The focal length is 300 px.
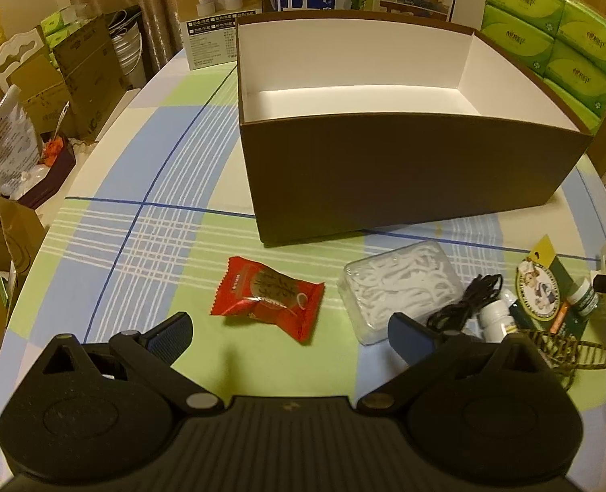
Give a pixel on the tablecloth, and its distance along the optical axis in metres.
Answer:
(143, 244), 0.245 metres

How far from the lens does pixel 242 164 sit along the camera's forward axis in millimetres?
294

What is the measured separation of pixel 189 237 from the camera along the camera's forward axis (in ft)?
0.819

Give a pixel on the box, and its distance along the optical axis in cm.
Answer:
(409, 176), 19.8 cm

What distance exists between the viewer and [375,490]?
1.44 inches

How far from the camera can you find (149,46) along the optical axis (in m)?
1.084

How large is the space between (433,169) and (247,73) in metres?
0.271

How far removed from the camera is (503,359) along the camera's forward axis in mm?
70

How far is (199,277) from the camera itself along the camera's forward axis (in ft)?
0.754

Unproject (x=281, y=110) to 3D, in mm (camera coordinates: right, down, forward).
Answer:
(-25, -166, 340)

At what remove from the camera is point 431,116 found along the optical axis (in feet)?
0.500

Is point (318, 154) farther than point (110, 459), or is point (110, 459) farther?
point (318, 154)

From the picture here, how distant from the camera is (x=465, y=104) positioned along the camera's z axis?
1.211 ft

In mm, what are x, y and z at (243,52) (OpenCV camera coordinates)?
(-70, -236, 306)

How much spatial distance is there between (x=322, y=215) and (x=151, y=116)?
0.299 meters

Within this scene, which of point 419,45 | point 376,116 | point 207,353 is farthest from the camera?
point 419,45

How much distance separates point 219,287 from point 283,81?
289mm

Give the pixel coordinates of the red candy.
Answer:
(268, 298)

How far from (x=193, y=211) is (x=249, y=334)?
12.7 cm

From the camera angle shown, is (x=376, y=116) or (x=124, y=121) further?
(x=124, y=121)
